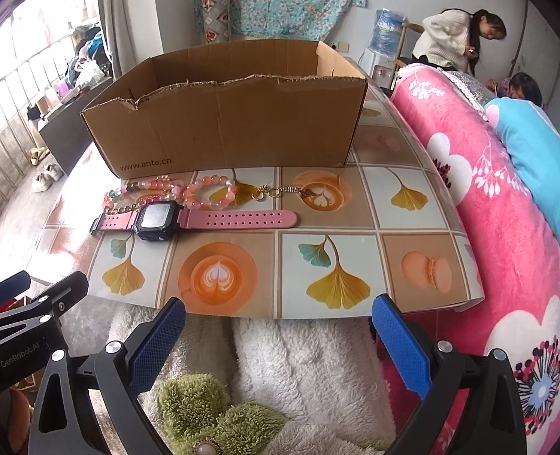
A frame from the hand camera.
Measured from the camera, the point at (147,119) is 163 millimeters away.
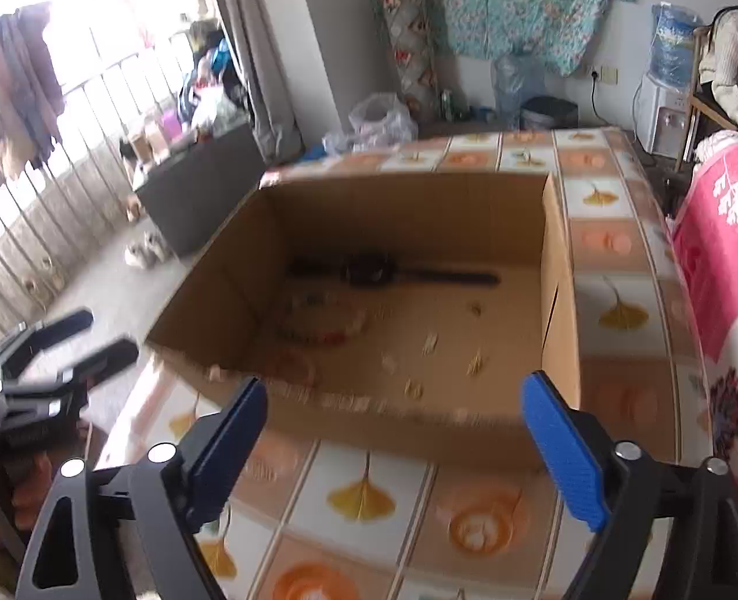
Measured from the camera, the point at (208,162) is 1263 millimeters away.
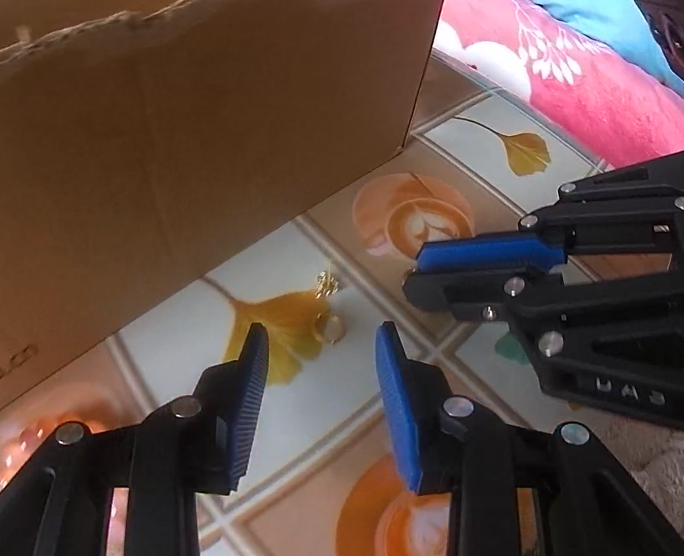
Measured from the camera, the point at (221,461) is 65 millimeters away.
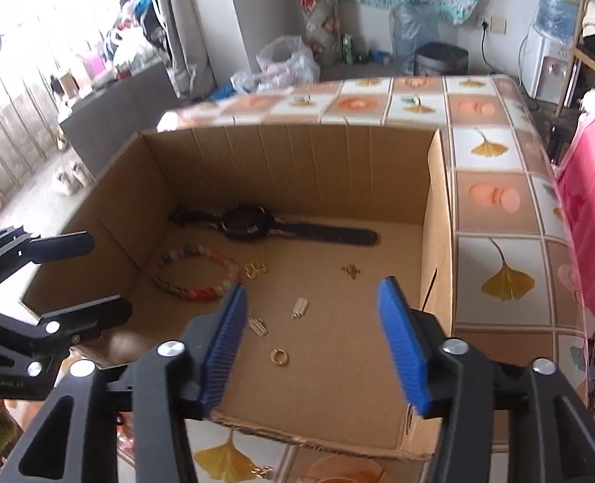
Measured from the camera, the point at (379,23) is 1446 millimeters away.
